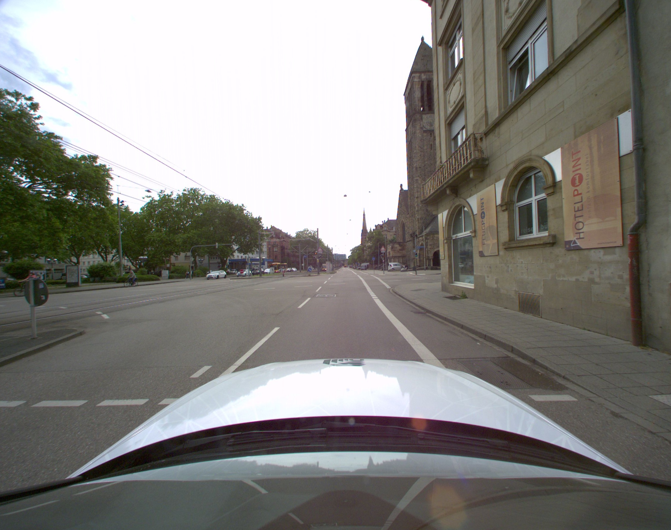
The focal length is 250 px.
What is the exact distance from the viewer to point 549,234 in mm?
5839

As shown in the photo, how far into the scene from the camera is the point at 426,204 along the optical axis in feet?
43.7

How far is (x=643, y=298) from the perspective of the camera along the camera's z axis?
4.04 metres

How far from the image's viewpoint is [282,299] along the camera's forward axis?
1204 cm

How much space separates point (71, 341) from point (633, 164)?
1112 centimetres

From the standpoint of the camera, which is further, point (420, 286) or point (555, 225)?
point (420, 286)

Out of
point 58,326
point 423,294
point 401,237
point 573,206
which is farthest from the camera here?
point 401,237

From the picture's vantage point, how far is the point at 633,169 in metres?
4.00

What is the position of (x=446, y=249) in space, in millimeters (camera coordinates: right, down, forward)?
(4986, -628, 11742)

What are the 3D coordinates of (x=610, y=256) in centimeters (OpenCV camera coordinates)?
(486, -12, 451)

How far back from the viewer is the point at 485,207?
8361mm

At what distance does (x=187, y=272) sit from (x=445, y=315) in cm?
4816

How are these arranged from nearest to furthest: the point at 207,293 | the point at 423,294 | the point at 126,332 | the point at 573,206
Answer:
the point at 573,206
the point at 126,332
the point at 423,294
the point at 207,293

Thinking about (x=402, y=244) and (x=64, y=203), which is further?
(x=402, y=244)

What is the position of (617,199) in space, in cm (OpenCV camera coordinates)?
(482, -109, 436)

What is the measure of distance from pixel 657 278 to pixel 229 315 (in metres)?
9.67

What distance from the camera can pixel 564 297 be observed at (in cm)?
550

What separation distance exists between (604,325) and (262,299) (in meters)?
11.5

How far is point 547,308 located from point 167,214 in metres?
74.7

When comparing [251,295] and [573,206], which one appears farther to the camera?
[251,295]

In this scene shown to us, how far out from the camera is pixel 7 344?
202 inches

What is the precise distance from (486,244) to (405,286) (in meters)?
7.99

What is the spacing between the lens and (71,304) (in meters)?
12.4
